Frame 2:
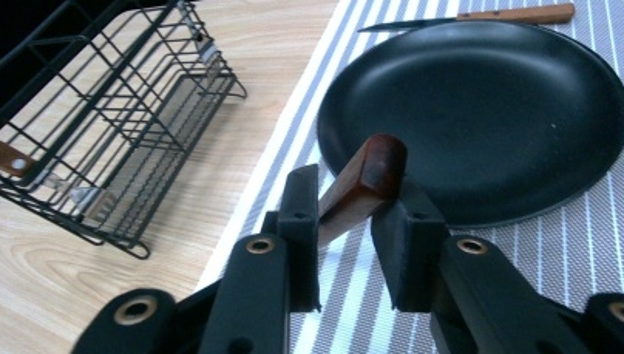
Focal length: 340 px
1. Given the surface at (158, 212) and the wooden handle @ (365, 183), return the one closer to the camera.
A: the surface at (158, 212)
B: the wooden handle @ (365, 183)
B
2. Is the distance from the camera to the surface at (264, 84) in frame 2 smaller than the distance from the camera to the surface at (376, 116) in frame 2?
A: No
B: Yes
A
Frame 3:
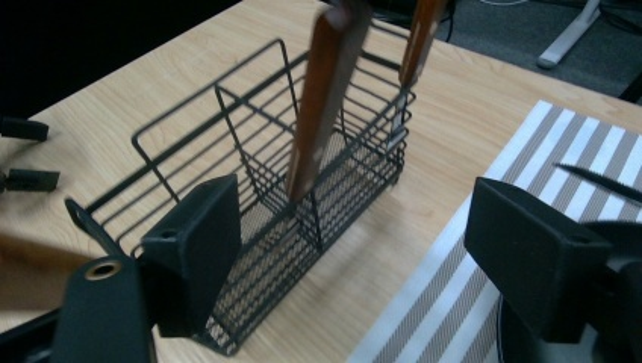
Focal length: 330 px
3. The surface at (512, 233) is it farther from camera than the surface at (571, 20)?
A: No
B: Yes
A
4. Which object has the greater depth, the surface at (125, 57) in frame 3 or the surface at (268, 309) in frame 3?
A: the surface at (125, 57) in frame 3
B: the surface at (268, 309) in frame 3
A
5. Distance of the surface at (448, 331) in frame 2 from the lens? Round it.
3 in
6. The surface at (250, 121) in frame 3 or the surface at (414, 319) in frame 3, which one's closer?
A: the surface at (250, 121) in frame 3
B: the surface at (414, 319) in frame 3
B
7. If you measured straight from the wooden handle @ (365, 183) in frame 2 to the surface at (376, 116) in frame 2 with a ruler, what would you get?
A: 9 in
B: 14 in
A
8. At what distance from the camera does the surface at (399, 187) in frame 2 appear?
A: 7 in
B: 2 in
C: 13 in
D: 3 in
D
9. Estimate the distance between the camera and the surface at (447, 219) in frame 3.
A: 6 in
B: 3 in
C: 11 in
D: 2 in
C
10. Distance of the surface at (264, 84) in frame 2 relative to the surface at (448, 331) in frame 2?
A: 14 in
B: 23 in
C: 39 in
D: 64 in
A
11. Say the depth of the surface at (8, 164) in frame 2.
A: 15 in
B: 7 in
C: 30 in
B
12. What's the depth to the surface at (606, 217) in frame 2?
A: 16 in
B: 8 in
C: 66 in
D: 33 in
B
